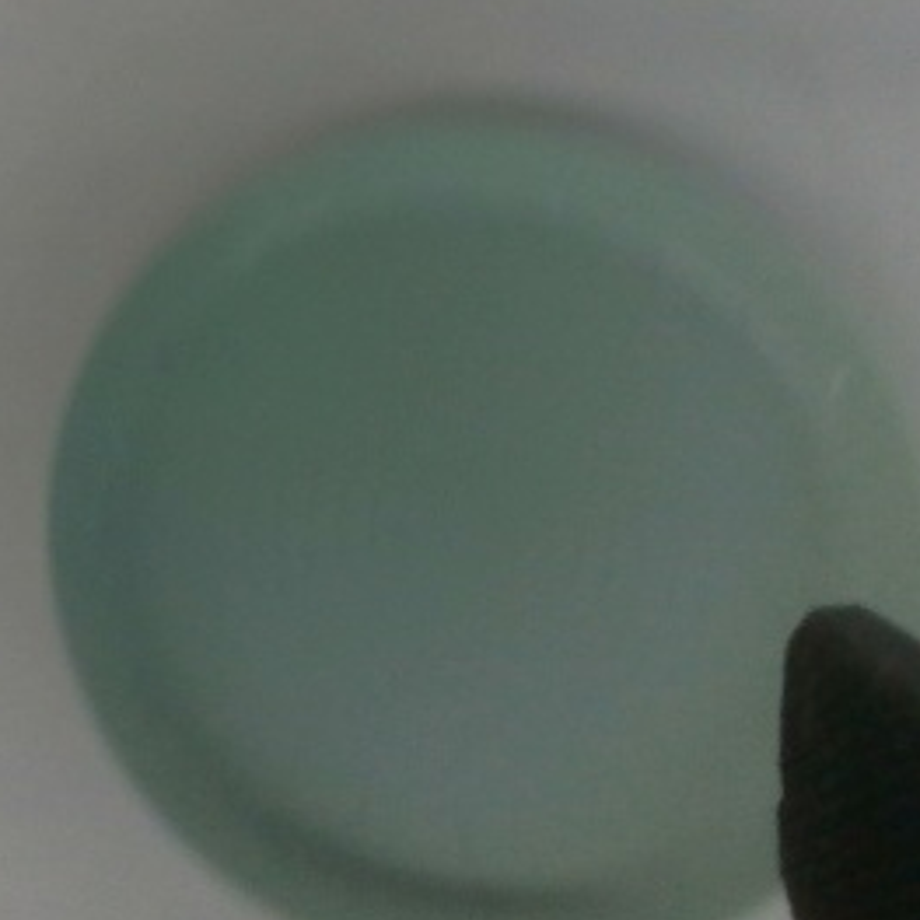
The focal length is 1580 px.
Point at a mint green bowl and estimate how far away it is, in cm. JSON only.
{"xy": [491, 529], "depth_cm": 35.3}
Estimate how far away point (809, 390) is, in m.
0.369
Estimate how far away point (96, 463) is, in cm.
35.2
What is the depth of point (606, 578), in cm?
35.2
